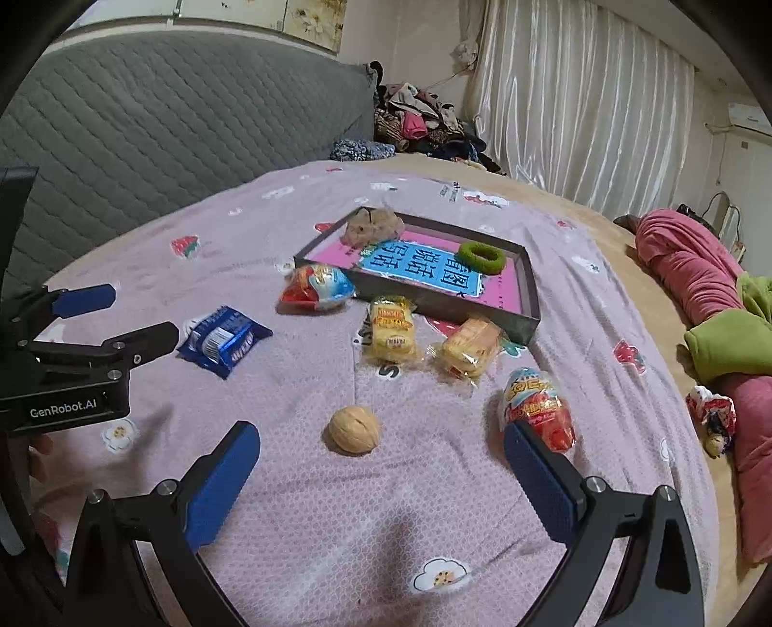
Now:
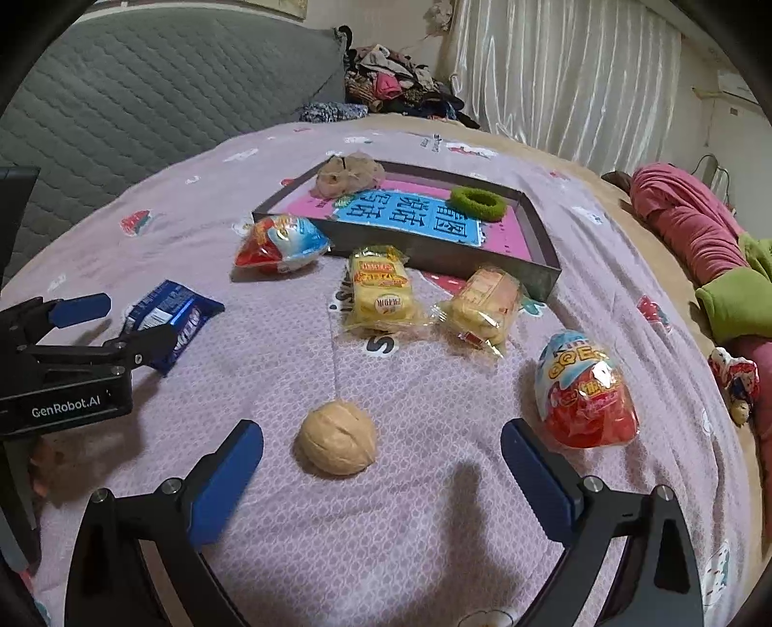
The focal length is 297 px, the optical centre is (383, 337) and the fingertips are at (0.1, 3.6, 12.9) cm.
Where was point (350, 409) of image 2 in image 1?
[365, 410]
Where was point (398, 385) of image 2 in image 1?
[398, 399]
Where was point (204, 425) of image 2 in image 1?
[259, 417]
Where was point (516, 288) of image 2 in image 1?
[496, 334]
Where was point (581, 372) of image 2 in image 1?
[526, 397]
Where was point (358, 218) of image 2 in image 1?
[379, 267]
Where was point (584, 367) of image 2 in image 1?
[529, 393]
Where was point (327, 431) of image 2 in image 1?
[349, 420]
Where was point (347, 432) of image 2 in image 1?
[362, 423]
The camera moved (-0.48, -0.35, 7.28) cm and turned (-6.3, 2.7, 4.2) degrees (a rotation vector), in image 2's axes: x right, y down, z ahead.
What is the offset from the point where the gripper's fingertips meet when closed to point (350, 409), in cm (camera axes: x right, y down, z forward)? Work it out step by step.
In image 1: (365, 410)
Lens distortion: small
Corrected for the turn = (365, 410) rotated by (6.3, -2.7, -4.2) degrees = (356, 378)
Disparity in y = 378 - 409 = -31 px
Pixels from centre = 378 - 337 = 41 px
Depth = (focal length * move down - pixels from centre * move ahead) / disparity = (297 * (-0.35) - 41 * 7.28) / (-31) = (-103.95 - 298.48) / (-31) = -402.43 / (-31) = 13.0 cm
Right of the camera = (x - centre x) * depth / focal length = (350 - 383) * 13.0 / 297 = -1.4 cm
Down from the camera = (y - centre y) * depth / focal length = (409 - 337) * 13.0 / 297 = 3.2 cm
From the fingertips = (right, down, depth) - fingertips = (-1.4, 3.2, 13.0) - (0.1, 3.6, 12.9) = (-1.5, -0.4, 0.1) cm
Would closing now pinch that exact spot? yes
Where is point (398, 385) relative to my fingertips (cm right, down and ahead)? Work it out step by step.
In image 1: (398, 399)
Lens distortion: small
Corrected for the turn = (398, 399) rotated by (6.3, -2.7, -4.2) degrees = (387, 365)
Disparity in y = 365 - 385 = -20 px
Pixels from centre = 365 - 337 = 28 px
Depth = (focal length * move down - pixels from centre * move ahead) / disparity = (297 * (-0.35) - 28 * 7.28) / (-20) = (-103.95 - 203.84) / (-20) = -307.79 / (-20) = 15.4 cm
Right of the camera = (x - centre x) * depth / focal length = (398 - 383) * 15.4 / 297 = 0.8 cm
Down from the camera = (y - centre y) * depth / focal length = (385 - 337) * 15.4 / 297 = 2.5 cm
From the fingertips = (right, down, depth) - fingertips = (0.8, 2.5, 15.4) - (0.1, 3.6, 12.9) = (0.7, -1.1, 2.5) cm
Would closing now pinch that exact spot? no
